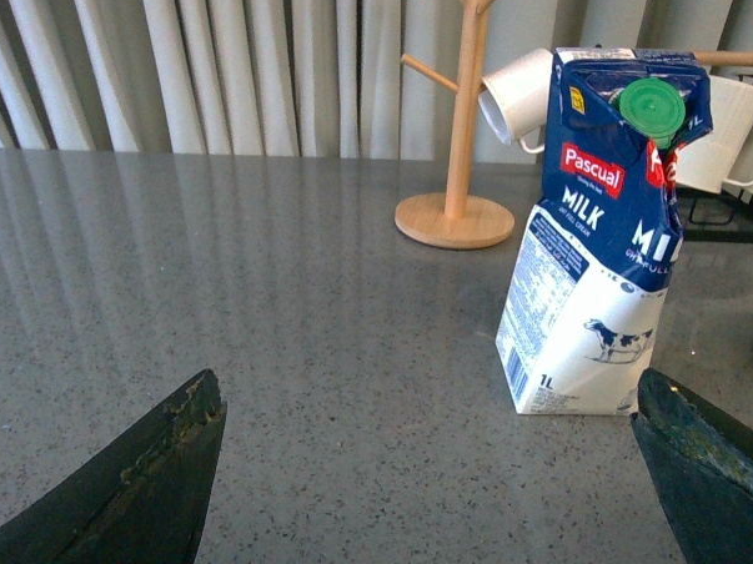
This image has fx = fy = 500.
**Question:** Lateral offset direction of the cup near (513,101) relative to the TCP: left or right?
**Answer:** Right.

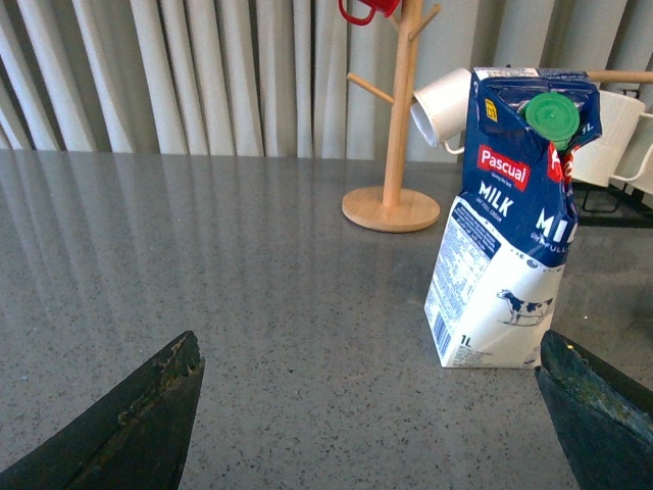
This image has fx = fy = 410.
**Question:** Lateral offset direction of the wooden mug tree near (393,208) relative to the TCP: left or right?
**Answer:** Right.

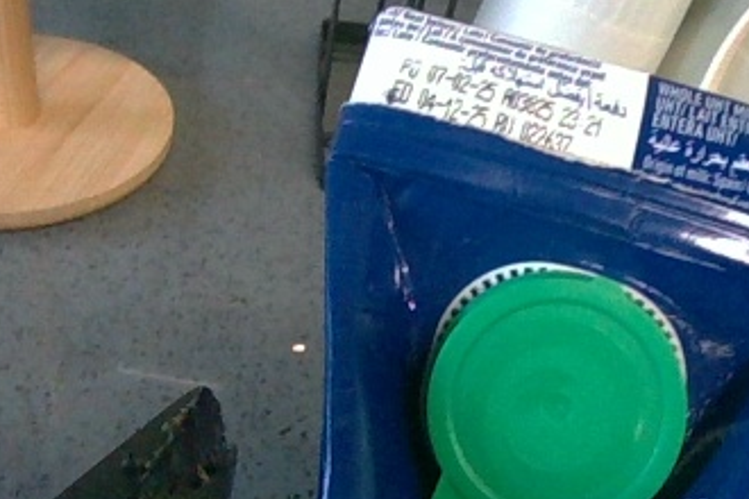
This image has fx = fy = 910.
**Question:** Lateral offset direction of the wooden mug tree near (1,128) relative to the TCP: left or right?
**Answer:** Left.

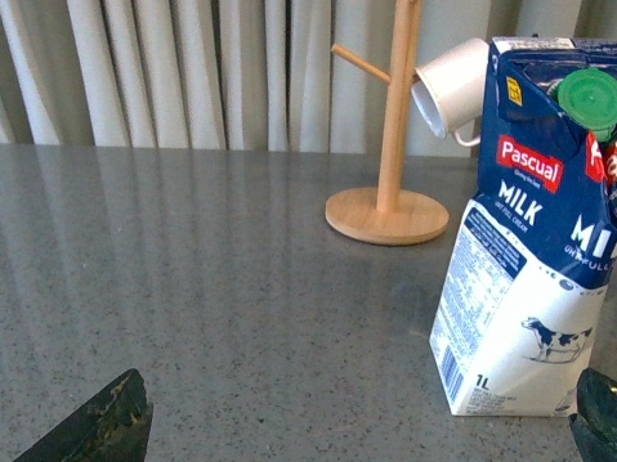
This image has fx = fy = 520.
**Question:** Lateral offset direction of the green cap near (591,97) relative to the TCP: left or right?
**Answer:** Right.

